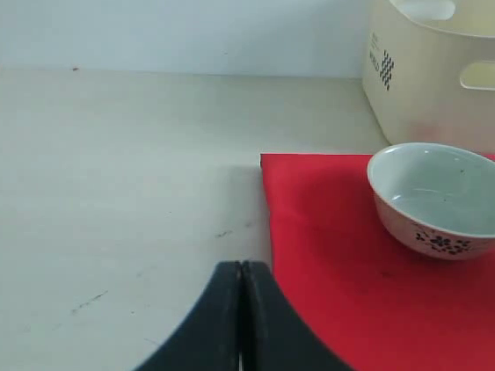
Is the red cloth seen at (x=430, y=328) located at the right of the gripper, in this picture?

yep

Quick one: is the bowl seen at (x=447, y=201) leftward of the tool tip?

nope

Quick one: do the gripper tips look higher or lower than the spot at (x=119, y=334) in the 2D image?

higher

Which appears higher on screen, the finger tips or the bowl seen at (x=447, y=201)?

the bowl seen at (x=447, y=201)

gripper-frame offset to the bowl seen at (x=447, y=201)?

right 18.7 centimetres, then down 8.8 centimetres, then forward 26.3 centimetres

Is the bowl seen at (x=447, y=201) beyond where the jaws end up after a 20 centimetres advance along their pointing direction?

yep

